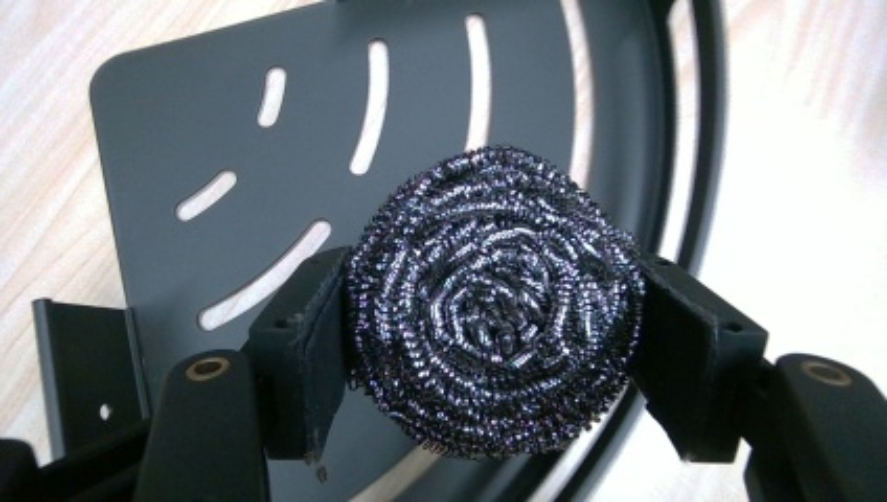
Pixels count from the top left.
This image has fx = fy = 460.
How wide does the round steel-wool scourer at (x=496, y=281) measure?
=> 5.6 cm
